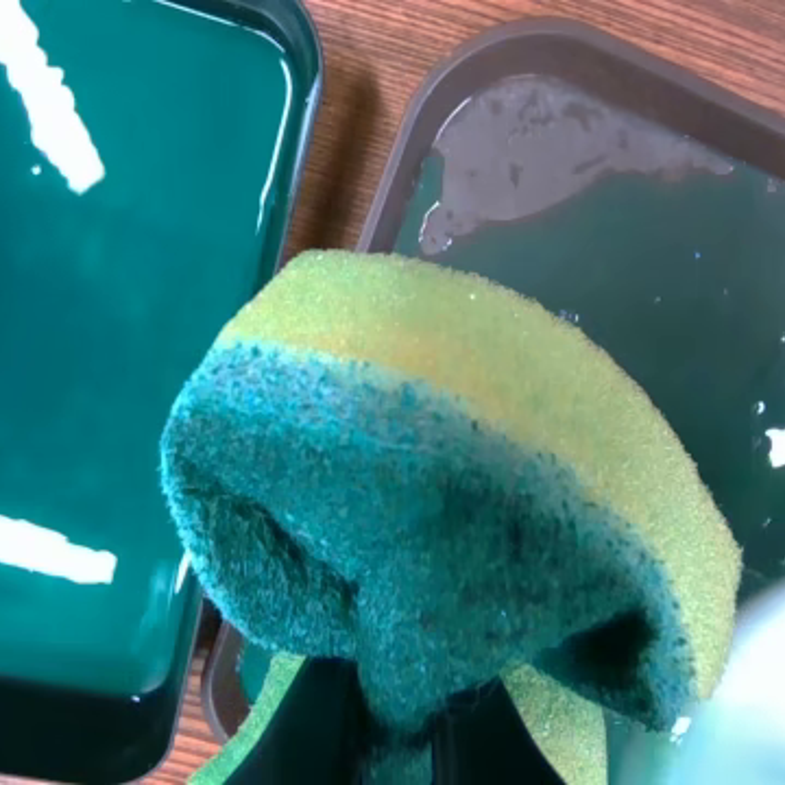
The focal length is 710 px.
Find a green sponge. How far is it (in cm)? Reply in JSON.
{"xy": [452, 524], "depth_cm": 6.8}
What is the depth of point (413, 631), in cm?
7.1
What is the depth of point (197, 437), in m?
0.07
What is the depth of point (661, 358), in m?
0.26
